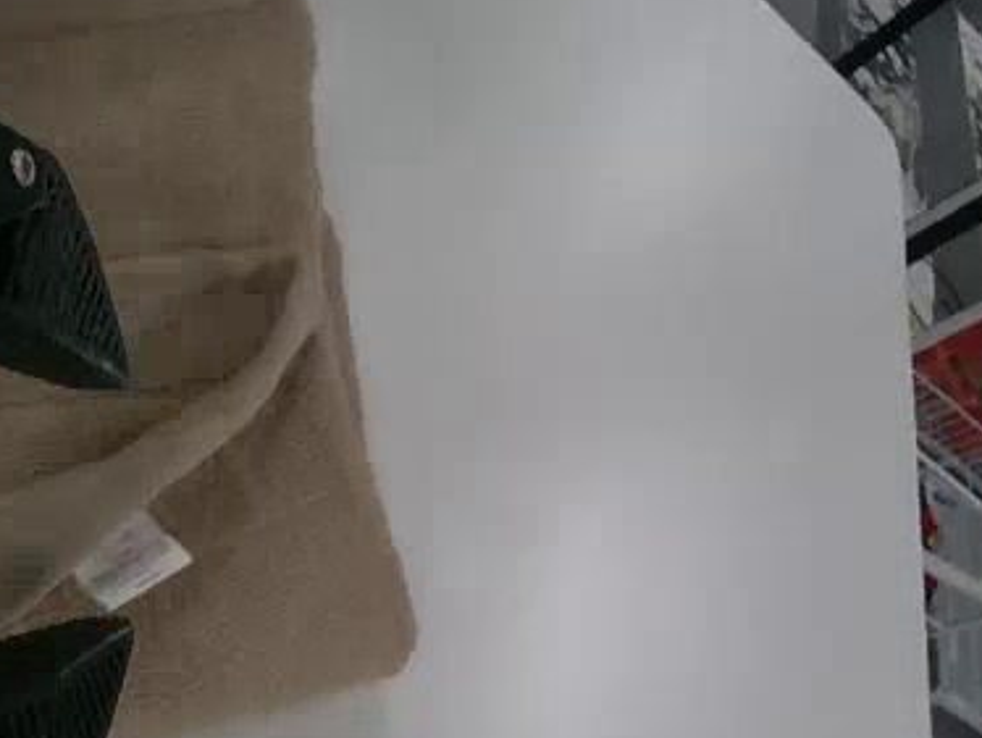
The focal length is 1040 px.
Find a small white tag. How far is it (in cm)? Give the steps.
Position in the image: (140, 555)
Edge pixels: (95, 598), (166, 535)
Apparent span = √((166 - 95)² + (598 - 535)²) = 95 px
Real span ≈ 2.8 cm
Depth = focal length × real span / apparent span = 1040 × 2.8 / 95 = 30.7 cm
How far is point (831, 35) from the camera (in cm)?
315.3
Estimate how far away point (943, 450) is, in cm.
165.4
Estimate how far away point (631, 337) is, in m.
0.521
